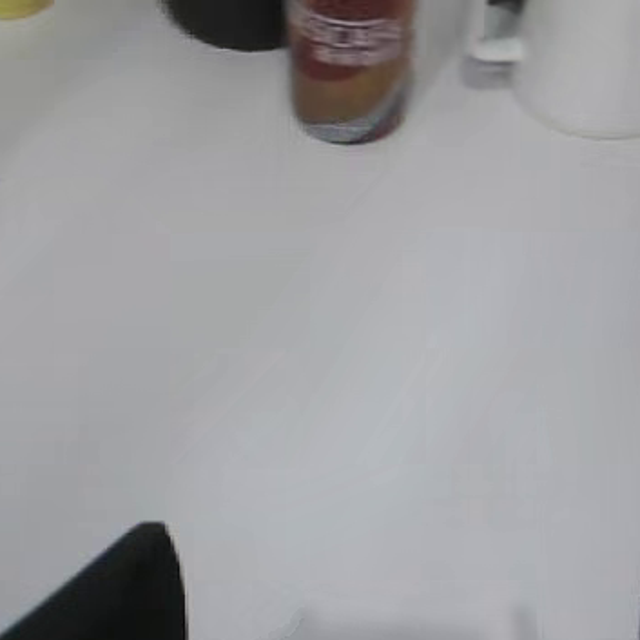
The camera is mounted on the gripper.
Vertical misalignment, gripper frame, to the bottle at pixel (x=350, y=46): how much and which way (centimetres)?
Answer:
up 5.5 centimetres
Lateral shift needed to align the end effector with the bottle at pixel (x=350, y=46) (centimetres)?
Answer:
left 2.3 centimetres
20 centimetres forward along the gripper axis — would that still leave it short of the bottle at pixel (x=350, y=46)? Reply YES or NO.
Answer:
YES
